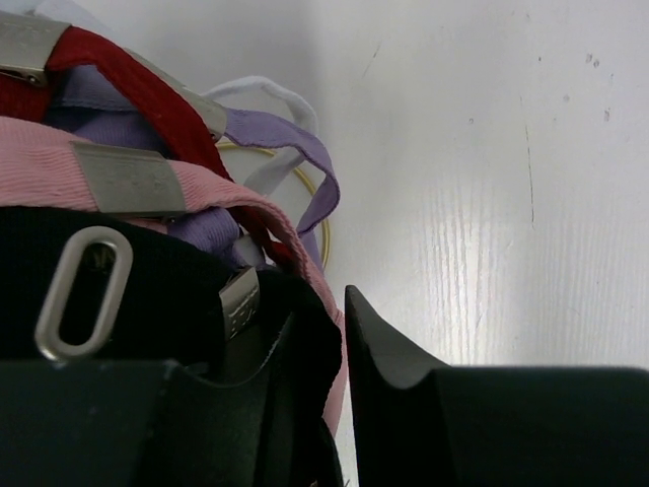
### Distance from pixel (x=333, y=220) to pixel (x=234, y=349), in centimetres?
22.0cm

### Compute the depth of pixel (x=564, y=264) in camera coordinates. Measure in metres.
0.287m

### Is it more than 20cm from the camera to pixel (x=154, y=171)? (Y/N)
N

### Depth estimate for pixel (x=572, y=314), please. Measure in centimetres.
29.3cm

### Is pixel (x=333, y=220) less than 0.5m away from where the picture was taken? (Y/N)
Y

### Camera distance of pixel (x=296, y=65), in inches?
11.2in

